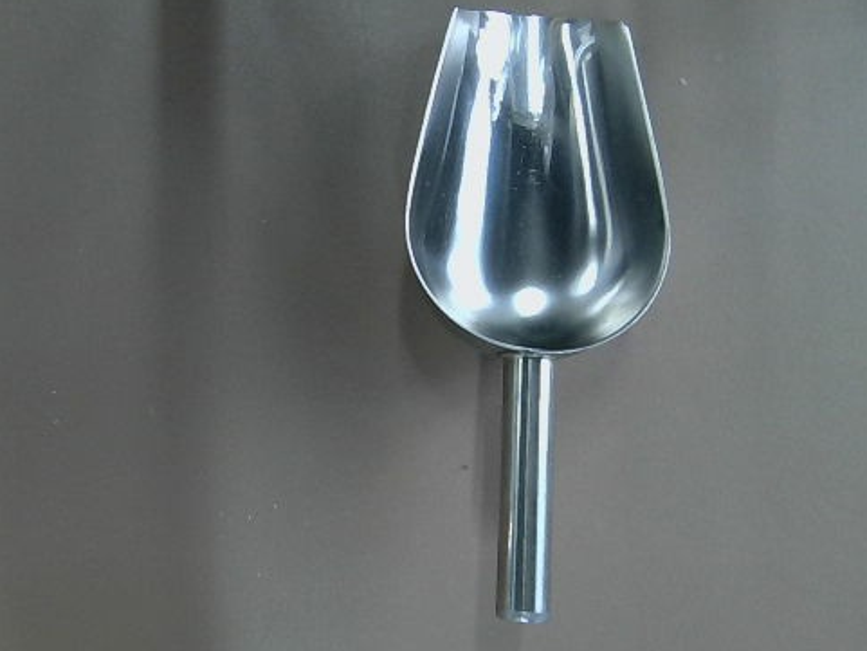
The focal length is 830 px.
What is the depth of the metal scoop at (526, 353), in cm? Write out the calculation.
Real size ~ 23.1 cm
Edge pixels: (504, 618), (555, 18)
Apparent size = sqrt((555 - 504)**2 + (618 - 18)**2) = 602 px
Depth = focal length * real size / apparent size = 830 * 23.1 / 602 = 31.8 cm
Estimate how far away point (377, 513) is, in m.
0.341
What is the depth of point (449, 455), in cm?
34.2
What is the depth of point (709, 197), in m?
0.344
